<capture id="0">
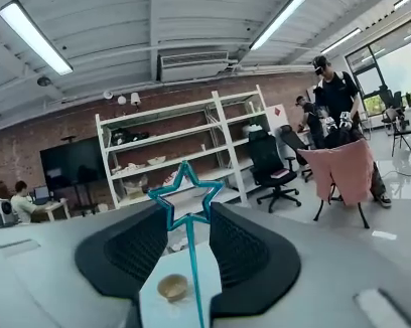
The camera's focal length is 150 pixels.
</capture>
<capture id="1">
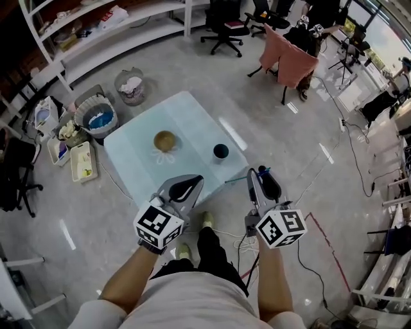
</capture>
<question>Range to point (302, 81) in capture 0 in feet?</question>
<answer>12.5 feet from the camera.</answer>
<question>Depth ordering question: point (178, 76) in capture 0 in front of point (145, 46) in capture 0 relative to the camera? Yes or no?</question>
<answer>No.</answer>
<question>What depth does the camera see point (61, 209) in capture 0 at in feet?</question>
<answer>The camera is 7.1 feet from point (61, 209) in capture 0.</answer>
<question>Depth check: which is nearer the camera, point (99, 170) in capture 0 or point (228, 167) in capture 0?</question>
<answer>It looks like point (99, 170) in capture 0 is nearer.</answer>
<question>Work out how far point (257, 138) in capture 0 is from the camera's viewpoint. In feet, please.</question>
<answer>Depth: 8.0 feet.</answer>
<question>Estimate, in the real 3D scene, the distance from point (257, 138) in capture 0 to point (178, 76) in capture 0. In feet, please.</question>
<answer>They're about 6.0 feet apart.</answer>
